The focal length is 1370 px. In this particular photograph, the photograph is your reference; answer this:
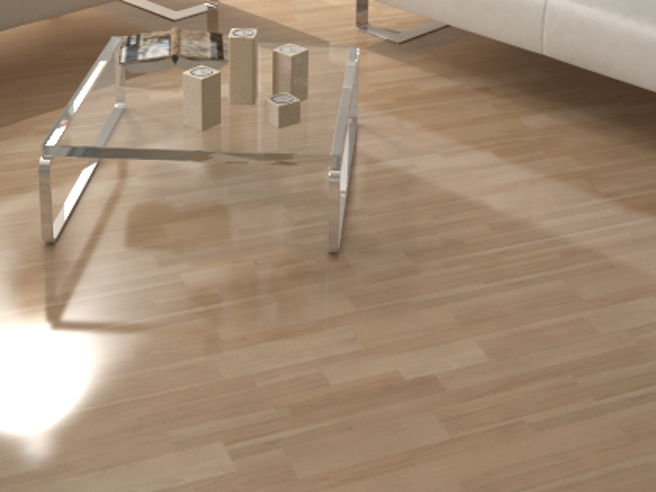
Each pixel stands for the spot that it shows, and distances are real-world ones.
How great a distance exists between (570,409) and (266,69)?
1.37 meters

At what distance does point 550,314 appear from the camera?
3.12 metres

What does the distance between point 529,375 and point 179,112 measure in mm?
1133

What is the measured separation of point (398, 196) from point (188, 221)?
544 mm

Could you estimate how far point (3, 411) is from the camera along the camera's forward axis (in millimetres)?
2825

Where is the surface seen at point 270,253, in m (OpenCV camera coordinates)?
(-0.14, 0.01, 3.36)

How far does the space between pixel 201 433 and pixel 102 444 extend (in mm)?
182

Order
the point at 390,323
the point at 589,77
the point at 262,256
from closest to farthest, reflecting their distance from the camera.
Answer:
the point at 390,323 < the point at 262,256 < the point at 589,77

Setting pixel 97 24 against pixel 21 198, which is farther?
pixel 97 24

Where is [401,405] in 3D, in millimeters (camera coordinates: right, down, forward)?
(150, 310, 2833)

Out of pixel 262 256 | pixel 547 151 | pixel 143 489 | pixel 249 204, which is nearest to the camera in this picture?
pixel 143 489

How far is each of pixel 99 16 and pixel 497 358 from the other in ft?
7.85

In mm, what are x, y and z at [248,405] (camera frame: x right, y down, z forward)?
(-153, 304, 2837)

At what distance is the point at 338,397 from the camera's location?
9.38ft

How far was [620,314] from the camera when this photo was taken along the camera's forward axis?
10.2 ft

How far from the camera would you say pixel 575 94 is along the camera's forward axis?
4234mm

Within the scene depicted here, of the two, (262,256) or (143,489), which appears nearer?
(143,489)

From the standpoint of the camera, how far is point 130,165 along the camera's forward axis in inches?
149

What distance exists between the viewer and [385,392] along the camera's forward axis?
2.87m

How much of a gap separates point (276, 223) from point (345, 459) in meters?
0.94

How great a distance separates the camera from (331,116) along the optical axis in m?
3.45

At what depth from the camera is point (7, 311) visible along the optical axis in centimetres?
314

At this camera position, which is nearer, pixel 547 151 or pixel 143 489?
pixel 143 489
